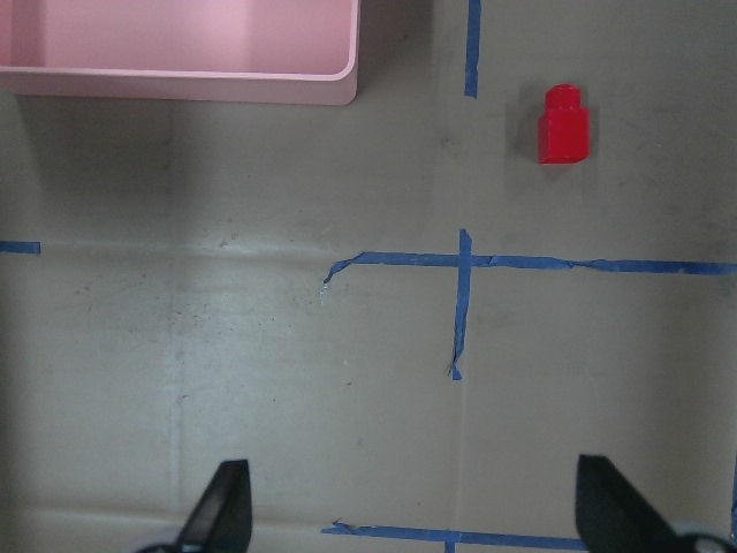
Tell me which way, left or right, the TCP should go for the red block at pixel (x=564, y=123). right
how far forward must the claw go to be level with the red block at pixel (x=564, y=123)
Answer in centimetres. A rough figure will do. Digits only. 26
